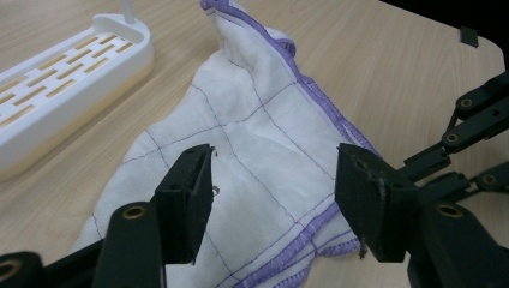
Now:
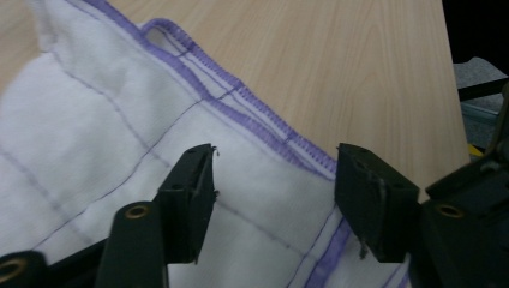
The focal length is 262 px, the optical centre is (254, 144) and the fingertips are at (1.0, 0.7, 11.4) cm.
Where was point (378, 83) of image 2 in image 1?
[451, 109]
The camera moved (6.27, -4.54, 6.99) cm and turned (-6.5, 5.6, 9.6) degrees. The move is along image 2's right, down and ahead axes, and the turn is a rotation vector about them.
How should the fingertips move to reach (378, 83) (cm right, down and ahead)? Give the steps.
Same point in image 1: (451, 109)
Lens distortion: small
With the camera's turn undone = (451, 109) rotated by (6.5, -5.6, -9.6) degrees = (408, 52)
Shift in y = 52 − 83 = -31 px
Pixels from centre = 52 − 144 = -92 px
Depth = (focal length × move down − pixels from centre × move ahead) / shift = (262 × (-4.54) − (-92) × 6.99) / (-31) = (-1189.48 − (-643.08)) / (-31) = -546.4 / (-31) = 17.6 cm
Right of the camera = (x − centre x) × depth / focal length = (378 − 254) × 17.6 / 262 = 8.3 cm
Down from the camera = (y − centre y) × depth / focal length = (83 − 144) × 17.6 / 262 = -4.1 cm
From the fingertips = (right, down, depth) − fingertips = (8.3, -4.1, 17.6) − (1.0, 0.7, 11.4) = (7.3, -4.8, 6.2) cm
Is that point where the fingertips would close? no
